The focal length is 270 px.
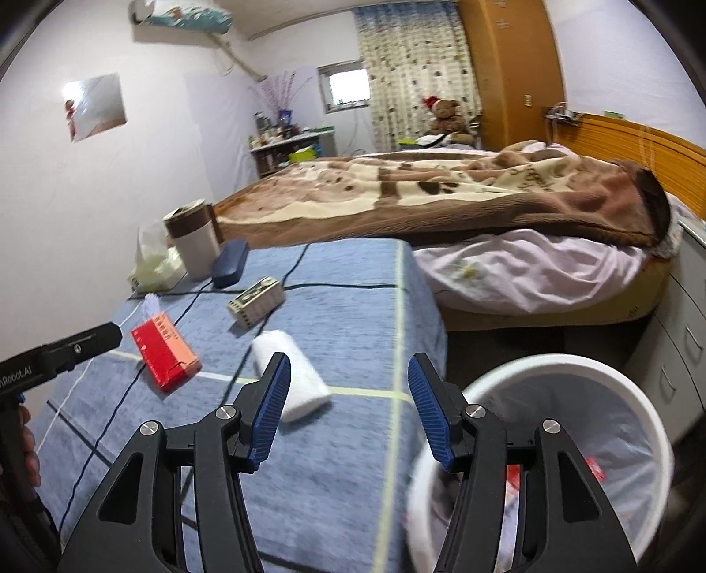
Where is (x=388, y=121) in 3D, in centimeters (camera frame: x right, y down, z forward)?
(38.7, -158.1, 214.0)

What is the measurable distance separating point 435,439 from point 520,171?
964 millimetres

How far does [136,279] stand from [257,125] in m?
2.46

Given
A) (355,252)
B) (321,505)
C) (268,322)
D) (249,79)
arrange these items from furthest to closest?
(249,79), (355,252), (268,322), (321,505)

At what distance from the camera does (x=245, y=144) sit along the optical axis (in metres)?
2.11

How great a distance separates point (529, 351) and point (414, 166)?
36.73 inches

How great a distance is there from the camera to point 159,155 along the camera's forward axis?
1246 mm

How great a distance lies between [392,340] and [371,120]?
260.2 cm

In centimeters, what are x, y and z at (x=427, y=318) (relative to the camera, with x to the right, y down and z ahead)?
(12.7, 4.0, 41.3)

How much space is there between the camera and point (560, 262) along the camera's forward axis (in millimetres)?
425

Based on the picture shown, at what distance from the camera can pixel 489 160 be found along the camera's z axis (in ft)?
2.88

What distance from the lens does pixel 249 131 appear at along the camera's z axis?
2.13m

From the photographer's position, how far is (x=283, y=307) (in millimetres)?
335

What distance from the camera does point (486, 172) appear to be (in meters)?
0.81

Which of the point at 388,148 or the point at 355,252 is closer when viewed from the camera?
the point at 355,252

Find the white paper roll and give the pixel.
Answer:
(297, 375)

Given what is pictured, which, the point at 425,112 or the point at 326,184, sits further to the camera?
the point at 425,112

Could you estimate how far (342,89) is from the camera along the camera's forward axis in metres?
2.13
